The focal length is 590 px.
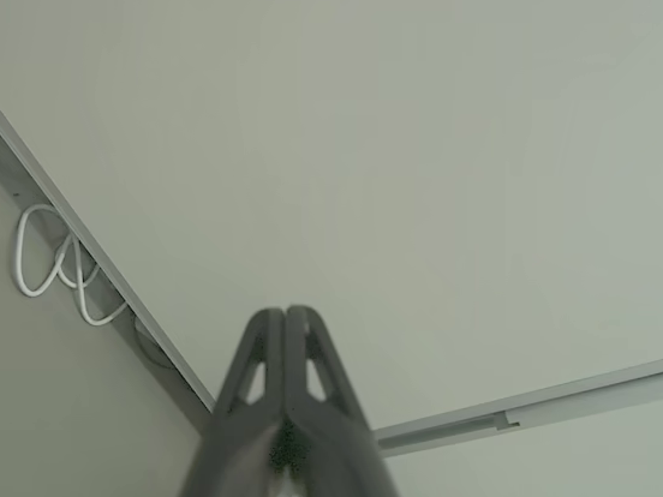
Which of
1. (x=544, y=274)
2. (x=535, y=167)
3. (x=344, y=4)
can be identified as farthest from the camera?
(x=544, y=274)

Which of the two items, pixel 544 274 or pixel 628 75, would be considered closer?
pixel 628 75

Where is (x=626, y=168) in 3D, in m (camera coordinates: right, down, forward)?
(0.338, -0.091, 0.691)

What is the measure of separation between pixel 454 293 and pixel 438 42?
32.4cm

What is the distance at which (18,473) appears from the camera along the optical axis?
0.620 m

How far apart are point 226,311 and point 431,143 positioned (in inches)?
14.34

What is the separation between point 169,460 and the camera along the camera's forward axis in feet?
2.904

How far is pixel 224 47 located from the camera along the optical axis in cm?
63.8

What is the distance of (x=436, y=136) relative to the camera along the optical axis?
0.681m

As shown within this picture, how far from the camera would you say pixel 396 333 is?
83.1cm

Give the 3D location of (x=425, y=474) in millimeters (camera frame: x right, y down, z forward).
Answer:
(162, 387, 987)

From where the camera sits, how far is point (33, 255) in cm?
75.8

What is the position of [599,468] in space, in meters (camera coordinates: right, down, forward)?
(0.434, 0.357, 0.942)

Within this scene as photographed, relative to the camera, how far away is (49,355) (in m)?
0.727

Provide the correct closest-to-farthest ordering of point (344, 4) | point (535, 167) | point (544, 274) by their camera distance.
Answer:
point (344, 4)
point (535, 167)
point (544, 274)

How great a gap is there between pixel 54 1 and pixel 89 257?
0.373 meters

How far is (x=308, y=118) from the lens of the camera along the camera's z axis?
676 mm

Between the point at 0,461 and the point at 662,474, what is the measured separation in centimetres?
96.2

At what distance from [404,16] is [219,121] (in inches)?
9.13

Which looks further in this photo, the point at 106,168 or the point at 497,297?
the point at 497,297

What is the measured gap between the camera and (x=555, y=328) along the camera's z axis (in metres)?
0.814

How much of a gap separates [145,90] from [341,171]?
243mm

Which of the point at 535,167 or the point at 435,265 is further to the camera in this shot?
the point at 435,265
